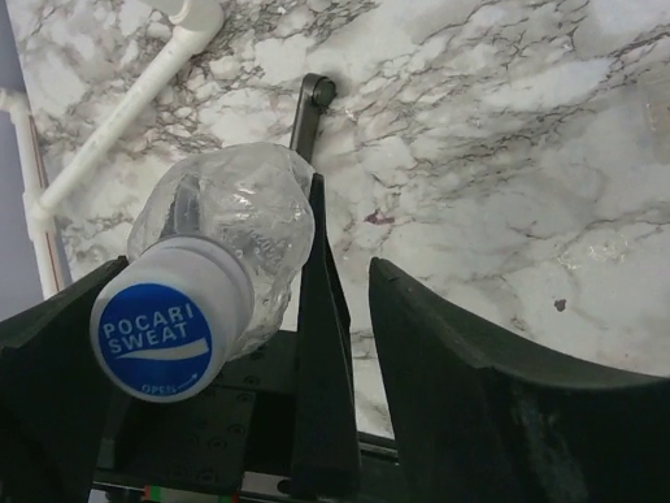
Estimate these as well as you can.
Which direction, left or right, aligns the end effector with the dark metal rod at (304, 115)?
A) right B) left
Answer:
A) right
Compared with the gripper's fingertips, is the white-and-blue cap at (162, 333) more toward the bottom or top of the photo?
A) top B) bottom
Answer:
B) bottom
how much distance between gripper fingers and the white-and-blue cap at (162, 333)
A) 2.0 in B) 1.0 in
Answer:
A) 2.0 in
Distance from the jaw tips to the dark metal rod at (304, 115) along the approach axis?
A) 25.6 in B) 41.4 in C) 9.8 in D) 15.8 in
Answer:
C) 9.8 in
